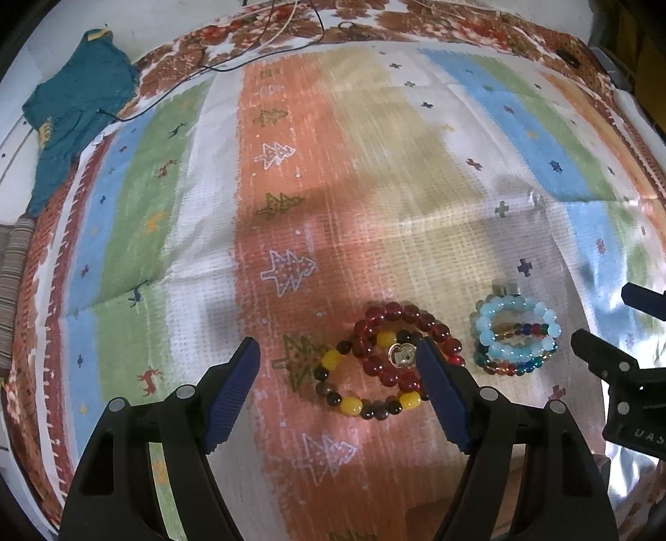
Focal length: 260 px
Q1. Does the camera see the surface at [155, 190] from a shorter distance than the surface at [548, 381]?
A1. no

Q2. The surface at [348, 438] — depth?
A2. roughly 14.4 cm

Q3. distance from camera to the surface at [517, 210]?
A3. roughly 19.2 cm

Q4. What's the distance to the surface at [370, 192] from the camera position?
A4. roughly 21.2 cm

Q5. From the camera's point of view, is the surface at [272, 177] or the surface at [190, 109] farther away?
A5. the surface at [190, 109]

